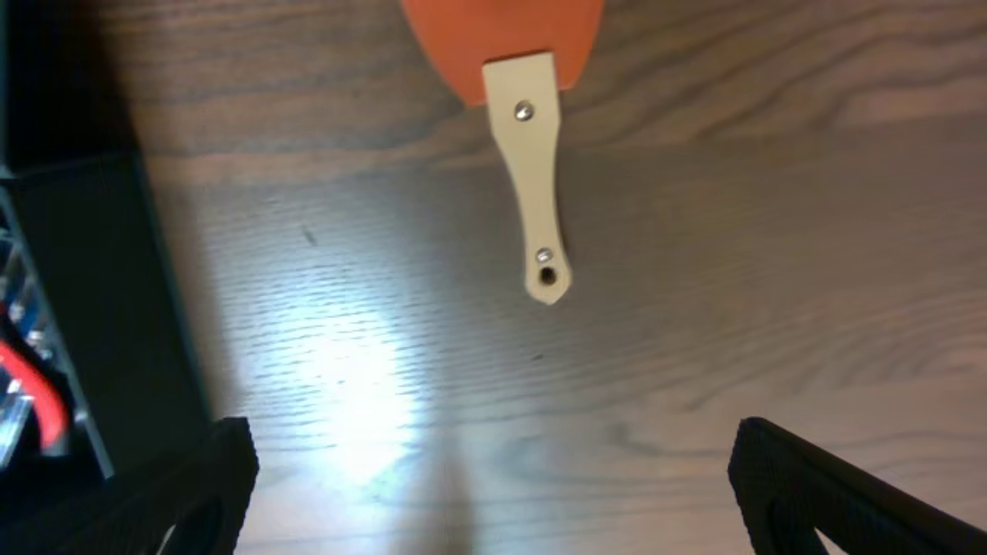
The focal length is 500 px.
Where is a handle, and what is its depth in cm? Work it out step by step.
Position in the image: (518, 77)
Endpoints: (517, 58), (552, 302)
Size in the image = √((552 - 517)² + (302 - 58)²) = 246 px
True size ≈ 12.6 cm
Distance from the camera = focal length · true size / size in the image = 500 · 12.6 / 246 = 25.6 cm
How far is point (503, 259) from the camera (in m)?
0.284
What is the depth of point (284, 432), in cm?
31.0
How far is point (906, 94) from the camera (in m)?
0.273
